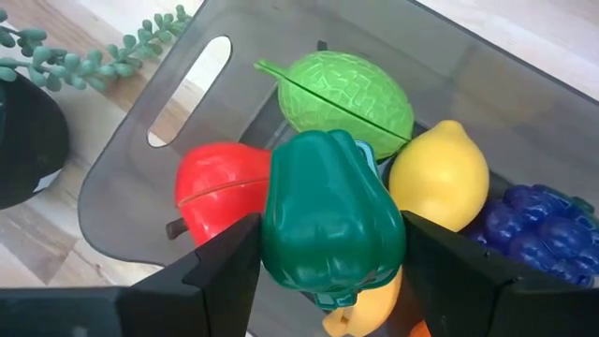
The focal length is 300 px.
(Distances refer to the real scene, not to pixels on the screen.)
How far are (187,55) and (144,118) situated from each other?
31 millimetres

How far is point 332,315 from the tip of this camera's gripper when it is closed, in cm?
7.2

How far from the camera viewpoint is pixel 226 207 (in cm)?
13.5

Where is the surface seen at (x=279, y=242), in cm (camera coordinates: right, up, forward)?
(-0.6, -2.0, 8.5)

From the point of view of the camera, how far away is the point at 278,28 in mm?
194

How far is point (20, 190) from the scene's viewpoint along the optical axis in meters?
0.18

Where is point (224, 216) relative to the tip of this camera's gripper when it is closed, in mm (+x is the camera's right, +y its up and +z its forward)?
(-44, -2, 25)

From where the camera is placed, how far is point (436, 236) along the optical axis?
0.08 metres

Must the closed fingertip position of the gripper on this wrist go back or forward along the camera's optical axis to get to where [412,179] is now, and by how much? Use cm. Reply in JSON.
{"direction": "forward", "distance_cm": 2.9}

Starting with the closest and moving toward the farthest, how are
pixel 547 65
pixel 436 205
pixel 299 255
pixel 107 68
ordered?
pixel 299 255, pixel 436 205, pixel 547 65, pixel 107 68

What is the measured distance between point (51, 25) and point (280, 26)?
0.18 m

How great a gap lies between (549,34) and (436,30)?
0.06m

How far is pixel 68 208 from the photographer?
0.21 m

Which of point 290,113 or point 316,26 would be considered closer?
point 290,113

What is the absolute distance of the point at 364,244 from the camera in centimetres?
8.2

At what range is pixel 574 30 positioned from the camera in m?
0.17

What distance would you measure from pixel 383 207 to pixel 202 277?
53 millimetres

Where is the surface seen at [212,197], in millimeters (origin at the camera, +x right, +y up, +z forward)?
(-39, -12, 135)

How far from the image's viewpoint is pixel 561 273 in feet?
0.38

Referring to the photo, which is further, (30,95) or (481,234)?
(30,95)

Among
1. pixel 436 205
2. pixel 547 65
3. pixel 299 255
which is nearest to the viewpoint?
pixel 299 255

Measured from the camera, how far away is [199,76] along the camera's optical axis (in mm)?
201

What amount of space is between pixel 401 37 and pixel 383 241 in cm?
14.2

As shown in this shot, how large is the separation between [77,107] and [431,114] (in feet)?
0.79

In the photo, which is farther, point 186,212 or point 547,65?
point 547,65

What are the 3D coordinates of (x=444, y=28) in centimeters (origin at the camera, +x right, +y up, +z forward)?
(8.4, 8.3, 17.7)

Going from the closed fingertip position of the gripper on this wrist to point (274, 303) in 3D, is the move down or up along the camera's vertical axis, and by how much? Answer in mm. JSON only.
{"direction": "down", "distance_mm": 62}
